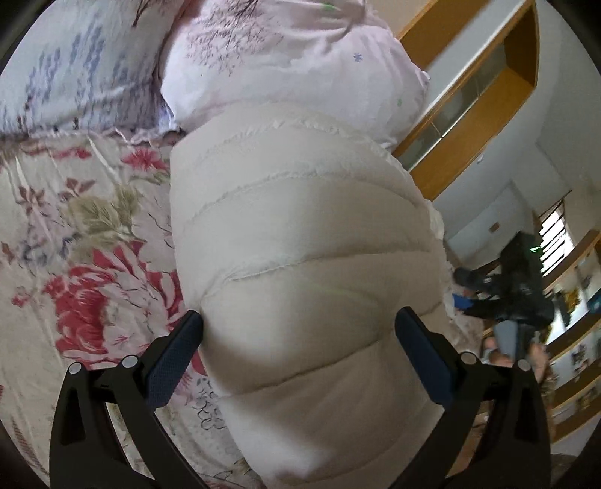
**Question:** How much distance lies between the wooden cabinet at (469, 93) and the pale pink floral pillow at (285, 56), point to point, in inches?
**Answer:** 65.7 inches.

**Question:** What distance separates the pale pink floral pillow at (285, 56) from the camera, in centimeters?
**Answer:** 22.1 centimeters.

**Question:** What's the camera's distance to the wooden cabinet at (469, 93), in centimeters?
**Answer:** 102.0 centimeters.

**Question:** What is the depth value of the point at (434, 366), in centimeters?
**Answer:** 6.4 centimeters.

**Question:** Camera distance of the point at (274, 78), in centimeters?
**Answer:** 23.2 centimeters.

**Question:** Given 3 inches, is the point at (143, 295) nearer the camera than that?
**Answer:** No.

